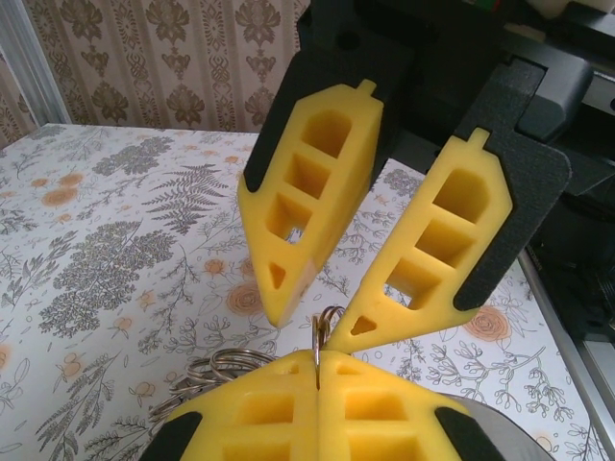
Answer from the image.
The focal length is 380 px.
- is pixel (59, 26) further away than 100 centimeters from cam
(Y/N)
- N
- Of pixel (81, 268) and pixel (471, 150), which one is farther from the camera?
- Pixel (81, 268) is more distant.
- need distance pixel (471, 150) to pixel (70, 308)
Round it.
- Roughly 35 centimeters in a straight line.
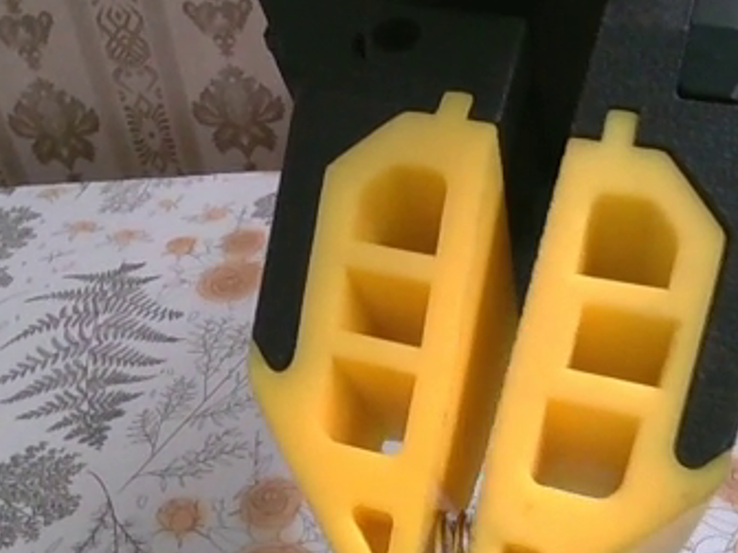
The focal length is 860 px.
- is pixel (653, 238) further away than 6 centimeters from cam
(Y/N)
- Y
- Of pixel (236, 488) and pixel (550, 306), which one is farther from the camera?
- Pixel (236, 488) is more distant.
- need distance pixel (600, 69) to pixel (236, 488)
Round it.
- Roughly 32 centimeters in a straight line.
